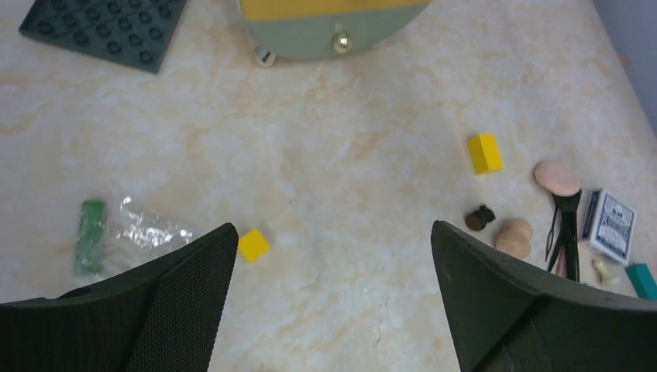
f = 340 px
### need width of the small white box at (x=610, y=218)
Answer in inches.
approx. 2.9 in

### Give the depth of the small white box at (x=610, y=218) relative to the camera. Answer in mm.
approx. 469 mm

